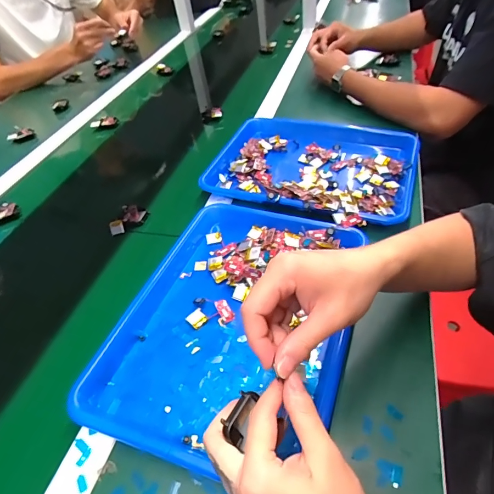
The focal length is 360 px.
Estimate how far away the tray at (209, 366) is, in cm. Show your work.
Edges: (70, 389), (338, 389)
Actual span ≈ 32.2 cm
Span in pixels = 338 − 70 = 268 px
Distance = focal length × actual span ÷ span in pixels = 360 × 32.2 ÷ 268 = 43.3 cm
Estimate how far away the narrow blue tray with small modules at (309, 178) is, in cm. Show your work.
Edges: (205, 170), (412, 200)
Actual span ≈ 36.6 cm
Span in pixels = √((412 − 205)² + (200 − 170)²) = 209 px
Distance = focal length × actual span ÷ span in pixels = 360 × 36.6 ÷ 209 = 63.0 cm
